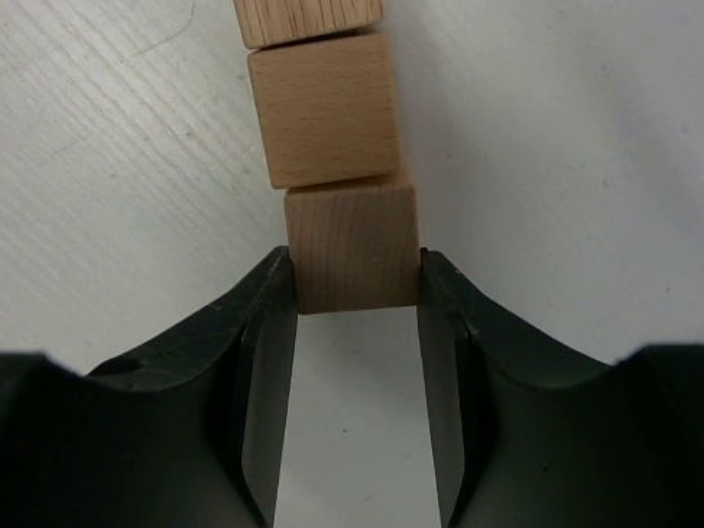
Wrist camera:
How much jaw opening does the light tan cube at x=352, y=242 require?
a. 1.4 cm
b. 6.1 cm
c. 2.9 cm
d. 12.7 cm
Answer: c. 2.9 cm
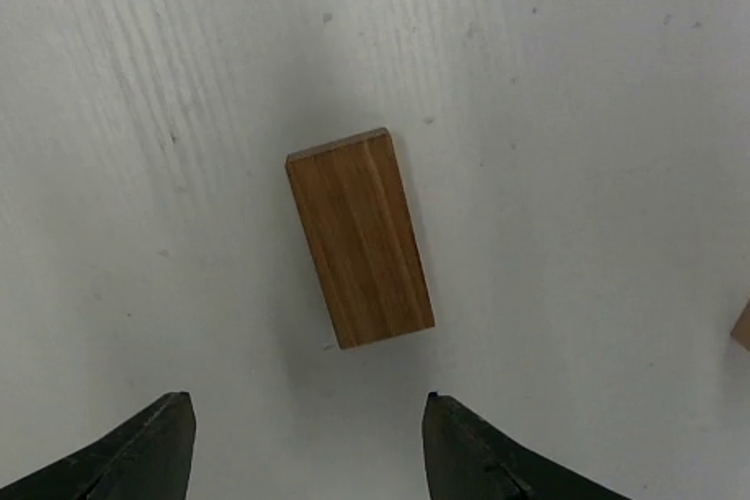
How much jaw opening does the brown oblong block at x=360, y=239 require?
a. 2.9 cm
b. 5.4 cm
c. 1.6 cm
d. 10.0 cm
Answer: a. 2.9 cm
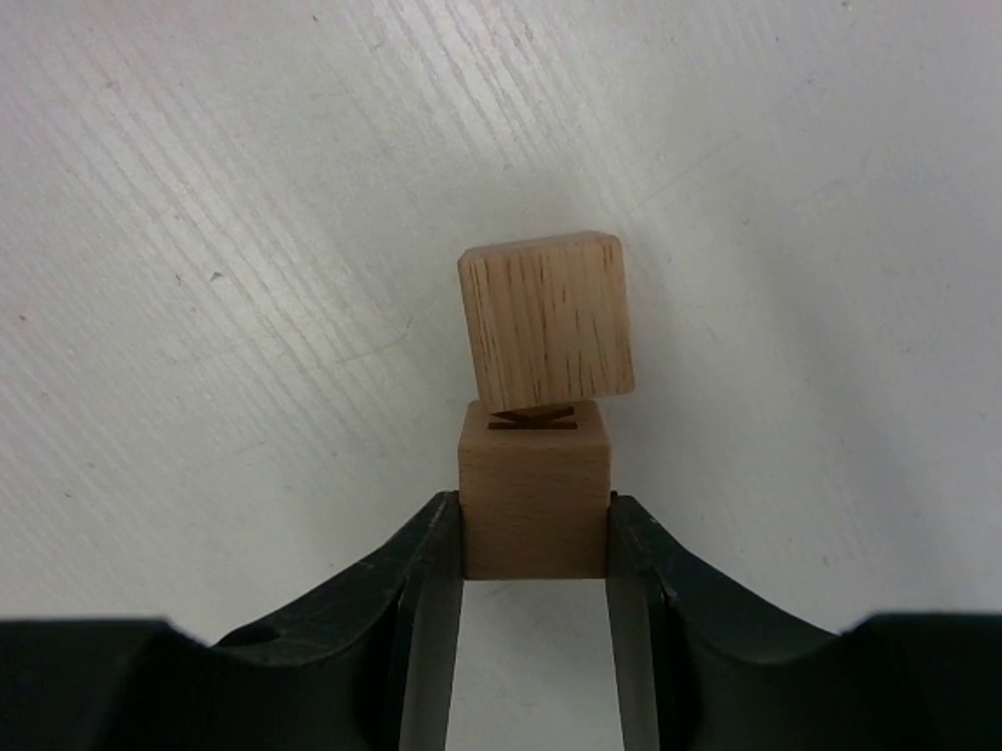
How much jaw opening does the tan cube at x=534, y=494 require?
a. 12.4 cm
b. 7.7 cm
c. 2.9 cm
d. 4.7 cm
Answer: c. 2.9 cm
